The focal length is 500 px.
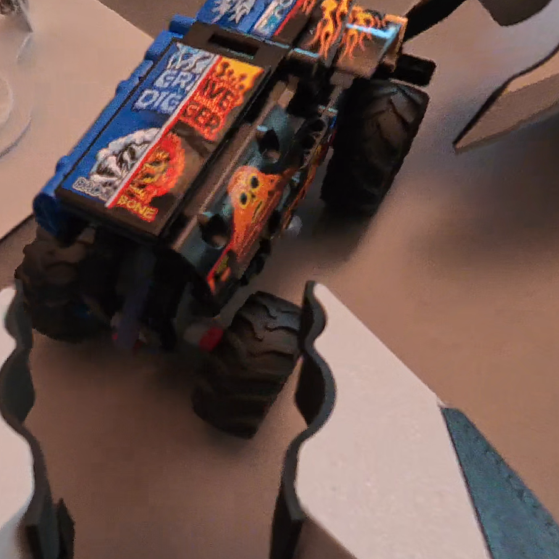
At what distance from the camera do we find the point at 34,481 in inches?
2.57

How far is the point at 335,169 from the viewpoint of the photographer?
23.2 centimetres

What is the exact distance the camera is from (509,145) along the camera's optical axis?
0.290 m

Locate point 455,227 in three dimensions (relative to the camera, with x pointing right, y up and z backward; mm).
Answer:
(77, 21, -265)

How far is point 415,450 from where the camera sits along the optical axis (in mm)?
85

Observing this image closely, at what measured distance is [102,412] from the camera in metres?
0.205

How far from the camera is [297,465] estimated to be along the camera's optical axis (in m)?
0.077

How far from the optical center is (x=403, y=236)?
0.261 meters

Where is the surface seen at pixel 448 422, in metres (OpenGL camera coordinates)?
(0.027, -0.026, -0.092)

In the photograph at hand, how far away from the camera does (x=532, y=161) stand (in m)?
0.286

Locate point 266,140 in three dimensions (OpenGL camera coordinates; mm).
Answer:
(-6, 39, -155)

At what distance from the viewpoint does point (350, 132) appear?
0.223 m
